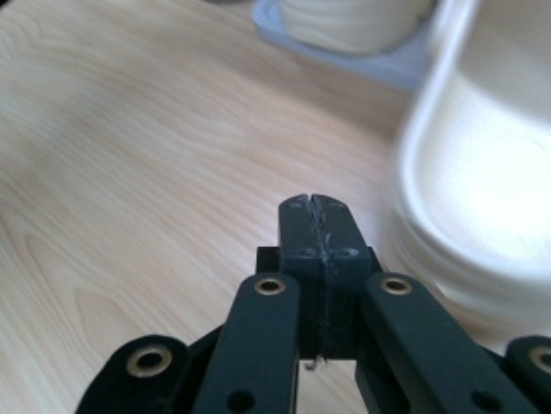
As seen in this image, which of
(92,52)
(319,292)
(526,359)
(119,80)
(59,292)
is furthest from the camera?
(92,52)

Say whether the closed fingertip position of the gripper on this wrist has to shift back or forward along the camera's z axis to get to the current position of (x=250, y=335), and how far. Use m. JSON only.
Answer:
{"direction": "back", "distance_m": 0.053}

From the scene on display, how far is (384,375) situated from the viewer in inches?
2.66

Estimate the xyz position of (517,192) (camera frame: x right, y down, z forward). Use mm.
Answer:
(113, -7, 173)

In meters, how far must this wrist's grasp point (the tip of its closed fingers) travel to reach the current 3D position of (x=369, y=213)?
0.08

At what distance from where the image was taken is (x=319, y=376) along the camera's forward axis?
0.16 meters

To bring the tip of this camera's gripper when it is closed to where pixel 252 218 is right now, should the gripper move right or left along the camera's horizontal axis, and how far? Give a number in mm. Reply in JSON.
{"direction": "left", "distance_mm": 22}

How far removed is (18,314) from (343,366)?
0.585ft

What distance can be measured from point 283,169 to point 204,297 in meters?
0.08

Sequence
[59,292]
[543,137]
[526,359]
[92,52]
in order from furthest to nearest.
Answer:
1. [92,52]
2. [59,292]
3. [543,137]
4. [526,359]

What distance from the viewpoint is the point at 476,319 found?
0.509 feet

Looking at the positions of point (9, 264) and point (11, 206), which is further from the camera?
point (11, 206)

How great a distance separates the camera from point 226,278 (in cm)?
18.8

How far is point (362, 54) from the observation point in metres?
0.22

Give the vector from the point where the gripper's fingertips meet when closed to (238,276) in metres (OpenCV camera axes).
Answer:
(-0.029, 0.028, 0.075)

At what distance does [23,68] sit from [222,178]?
0.766ft

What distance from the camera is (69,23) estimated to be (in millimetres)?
334

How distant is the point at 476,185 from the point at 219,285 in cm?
13.4

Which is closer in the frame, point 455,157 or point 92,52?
point 455,157

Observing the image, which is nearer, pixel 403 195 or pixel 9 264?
pixel 403 195

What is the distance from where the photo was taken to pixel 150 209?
0.718 ft

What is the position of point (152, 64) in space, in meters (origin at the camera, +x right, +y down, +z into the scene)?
(-0.092, -0.106, 0.280)

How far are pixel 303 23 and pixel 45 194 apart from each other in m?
0.19

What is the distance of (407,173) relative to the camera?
0.19 metres

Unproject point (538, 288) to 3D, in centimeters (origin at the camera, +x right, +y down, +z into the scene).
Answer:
(10.9, 3.4, 15.3)

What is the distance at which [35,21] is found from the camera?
0.35m

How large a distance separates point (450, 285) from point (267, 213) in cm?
9.4
